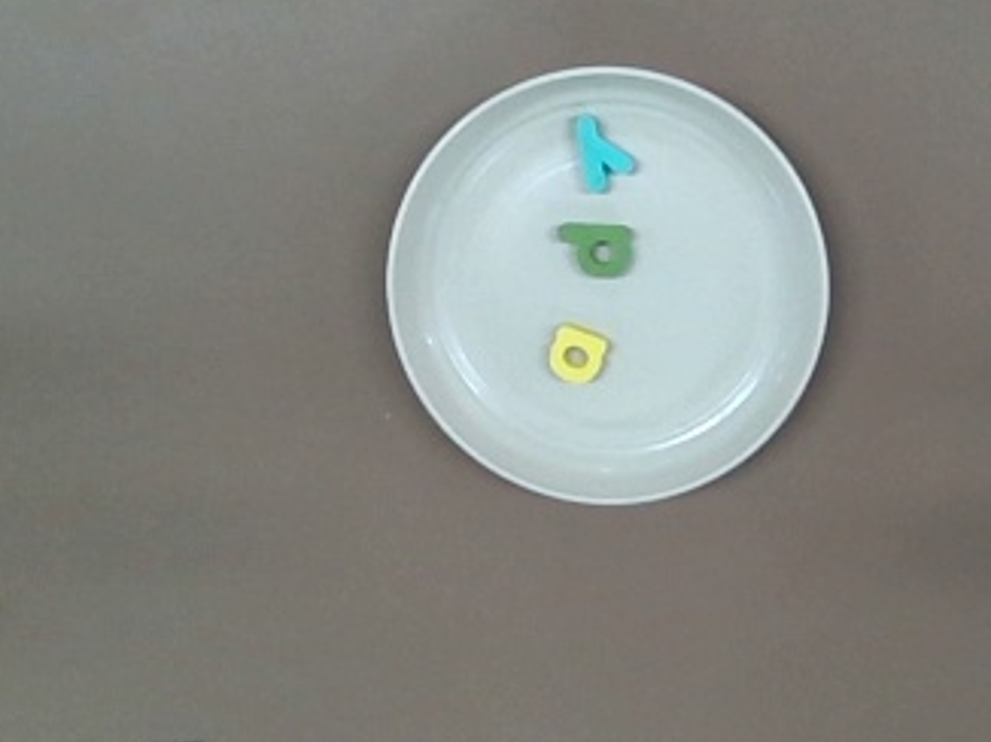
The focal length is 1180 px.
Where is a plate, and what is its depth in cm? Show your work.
Location: (606, 363)
Edge pixels: (387, 285), (828, 285)
Apparent span = 828 - 387 = 441 px
Actual span ≈ 19.8 cm
Depth = focal length × actual span / apparent span = 1180 × 19.8 / 441 = 53.0 cm
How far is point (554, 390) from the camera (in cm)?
55.9
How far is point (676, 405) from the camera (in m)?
0.557
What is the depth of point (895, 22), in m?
0.516
